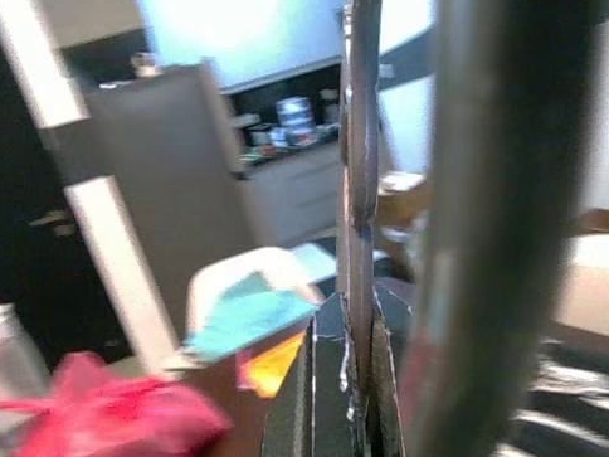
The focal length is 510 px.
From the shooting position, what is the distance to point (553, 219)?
7.4cm

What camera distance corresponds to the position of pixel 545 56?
6.4 centimetres

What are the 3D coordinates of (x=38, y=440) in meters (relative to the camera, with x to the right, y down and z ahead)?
(-0.227, 0.181, 0.446)

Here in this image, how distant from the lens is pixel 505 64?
6.7cm

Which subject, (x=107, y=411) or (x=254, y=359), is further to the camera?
(x=254, y=359)

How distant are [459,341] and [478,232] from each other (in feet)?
0.06

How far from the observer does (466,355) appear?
0.259ft

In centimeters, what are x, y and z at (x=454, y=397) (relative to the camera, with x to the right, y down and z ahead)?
(2.4, 2.7, 8.0)

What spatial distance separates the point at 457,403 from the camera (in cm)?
8.0

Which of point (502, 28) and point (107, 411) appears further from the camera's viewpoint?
point (107, 411)

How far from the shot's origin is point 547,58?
0.06 metres

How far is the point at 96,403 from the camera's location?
466 mm

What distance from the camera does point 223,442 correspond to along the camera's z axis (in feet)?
1.61

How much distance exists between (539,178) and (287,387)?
4.9 cm

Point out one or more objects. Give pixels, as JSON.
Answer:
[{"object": "hanger", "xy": [356, 112]}]

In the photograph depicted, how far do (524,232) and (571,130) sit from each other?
1.6 cm

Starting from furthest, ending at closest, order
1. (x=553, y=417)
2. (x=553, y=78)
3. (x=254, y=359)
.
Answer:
(x=254, y=359) → (x=553, y=417) → (x=553, y=78)
